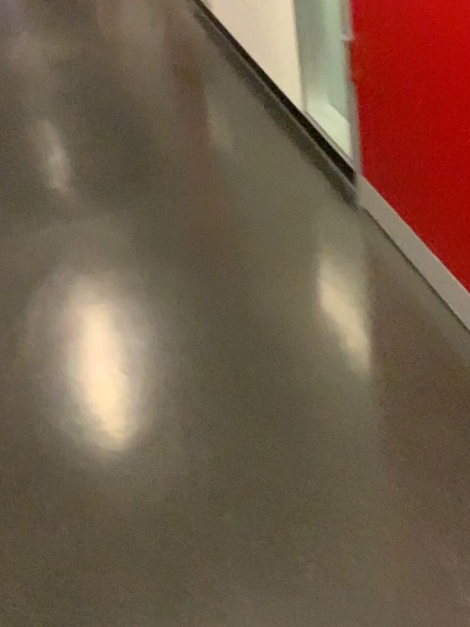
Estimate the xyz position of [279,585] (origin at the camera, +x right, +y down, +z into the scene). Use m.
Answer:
(0.08, 0.45, 1.79)

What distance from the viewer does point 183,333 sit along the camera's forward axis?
8.12ft

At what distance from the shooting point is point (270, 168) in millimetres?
3161

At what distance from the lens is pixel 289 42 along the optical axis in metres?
3.35

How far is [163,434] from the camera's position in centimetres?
217

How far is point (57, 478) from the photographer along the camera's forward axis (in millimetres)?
2088

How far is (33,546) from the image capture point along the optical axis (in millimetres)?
1933

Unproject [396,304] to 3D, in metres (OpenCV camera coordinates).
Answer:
(0.38, -0.02, 2.45)

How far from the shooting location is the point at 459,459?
1.99 meters

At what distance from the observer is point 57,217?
3.06 metres

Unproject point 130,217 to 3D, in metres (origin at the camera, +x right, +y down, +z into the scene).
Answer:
(-0.31, -0.28, 3.01)

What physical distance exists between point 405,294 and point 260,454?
0.62m

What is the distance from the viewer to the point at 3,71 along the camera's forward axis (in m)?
4.22
